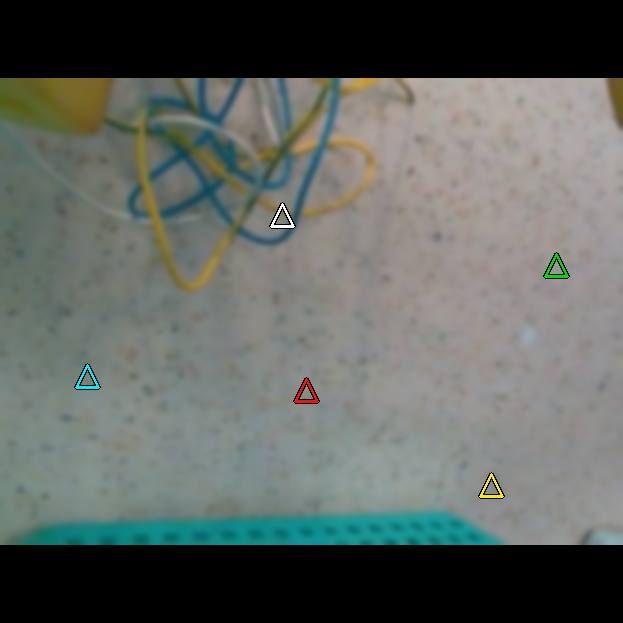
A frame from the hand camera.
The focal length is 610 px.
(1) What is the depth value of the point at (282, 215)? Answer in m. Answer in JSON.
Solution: {"estimate_m": 0.216}
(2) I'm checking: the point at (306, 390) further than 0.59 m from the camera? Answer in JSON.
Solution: {"estimate": false}
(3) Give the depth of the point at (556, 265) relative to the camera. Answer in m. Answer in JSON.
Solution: {"estimate_m": 0.263}
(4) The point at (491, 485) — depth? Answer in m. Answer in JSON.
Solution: {"estimate_m": 0.299}
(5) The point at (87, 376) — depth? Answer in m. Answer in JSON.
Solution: {"estimate_m": 0.215}
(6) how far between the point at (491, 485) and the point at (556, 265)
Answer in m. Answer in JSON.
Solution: {"estimate_m": 0.116}
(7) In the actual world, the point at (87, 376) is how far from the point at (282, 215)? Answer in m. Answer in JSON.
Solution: {"estimate_m": 0.086}
